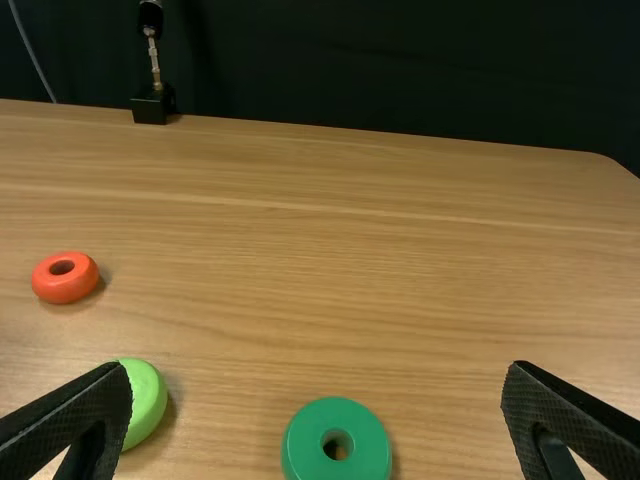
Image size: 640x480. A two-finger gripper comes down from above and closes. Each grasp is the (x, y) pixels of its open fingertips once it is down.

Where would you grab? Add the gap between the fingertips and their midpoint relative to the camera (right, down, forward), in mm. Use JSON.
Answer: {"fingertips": [[18, 301], [113, 268]], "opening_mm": 66, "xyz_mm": [-187, 32, 294]}

